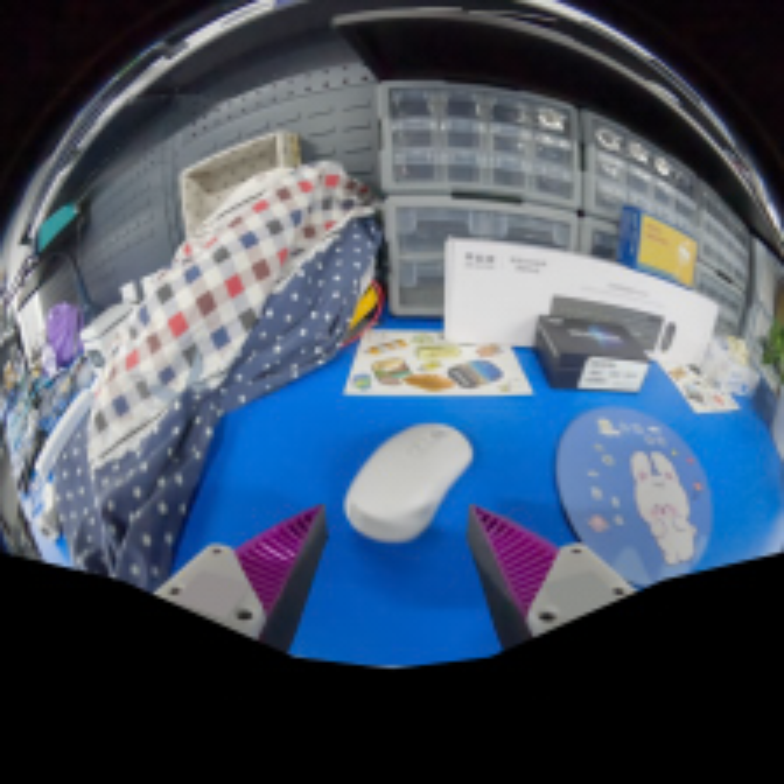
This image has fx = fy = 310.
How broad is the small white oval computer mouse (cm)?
~6.0 cm
